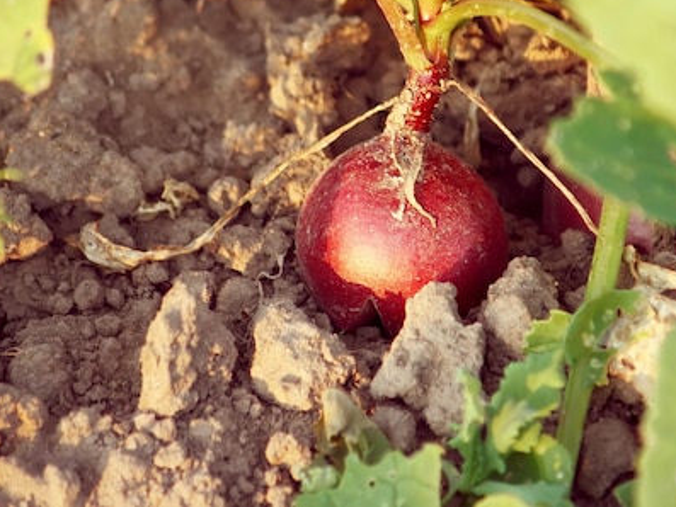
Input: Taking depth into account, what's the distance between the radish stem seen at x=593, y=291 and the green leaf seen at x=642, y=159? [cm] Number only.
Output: 5.0
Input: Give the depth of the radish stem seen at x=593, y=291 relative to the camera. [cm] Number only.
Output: 34.7
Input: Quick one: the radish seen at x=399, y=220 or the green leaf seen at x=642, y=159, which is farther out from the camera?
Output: radish
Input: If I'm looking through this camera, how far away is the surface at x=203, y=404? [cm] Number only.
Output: 35.9
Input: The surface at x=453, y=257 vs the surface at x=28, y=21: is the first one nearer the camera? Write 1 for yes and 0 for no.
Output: 0
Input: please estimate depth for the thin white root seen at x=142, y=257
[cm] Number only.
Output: 38.8
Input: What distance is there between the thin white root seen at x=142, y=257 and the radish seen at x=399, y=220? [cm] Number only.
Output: 5.4
